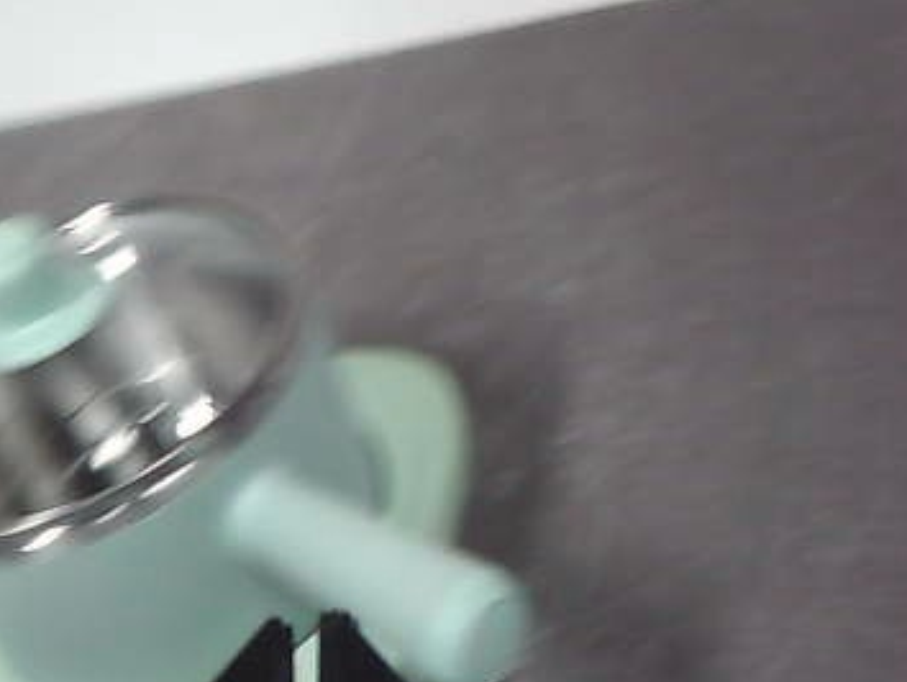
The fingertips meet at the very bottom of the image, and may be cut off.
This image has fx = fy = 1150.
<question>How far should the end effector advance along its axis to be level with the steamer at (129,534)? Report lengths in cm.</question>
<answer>16.9 centimetres</answer>
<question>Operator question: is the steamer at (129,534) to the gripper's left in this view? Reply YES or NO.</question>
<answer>YES</answer>
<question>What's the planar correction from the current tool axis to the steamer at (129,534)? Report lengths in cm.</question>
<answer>left: 4.6 centimetres and down: 7.9 centimetres</answer>
